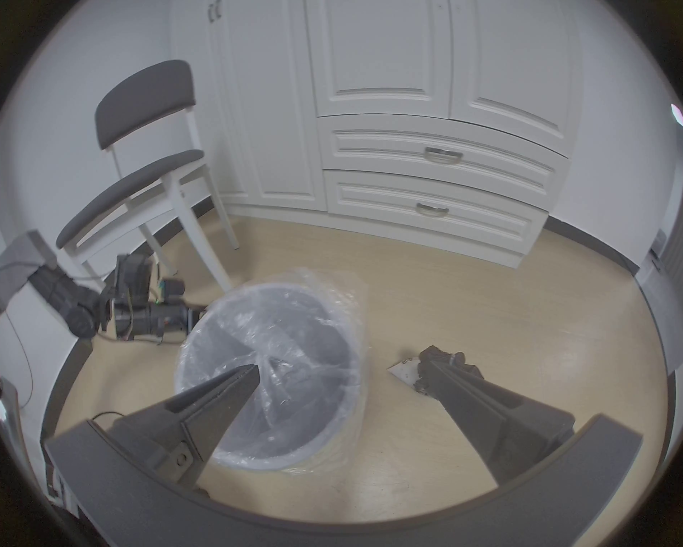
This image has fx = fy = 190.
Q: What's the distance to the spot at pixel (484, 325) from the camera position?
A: Estimated at 43.5 centimeters.
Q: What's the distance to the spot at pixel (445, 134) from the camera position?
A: Estimated at 40.0 centimeters.
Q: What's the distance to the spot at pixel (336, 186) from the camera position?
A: Estimated at 66.0 centimeters.
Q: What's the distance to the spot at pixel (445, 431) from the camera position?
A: Estimated at 27.6 centimeters.
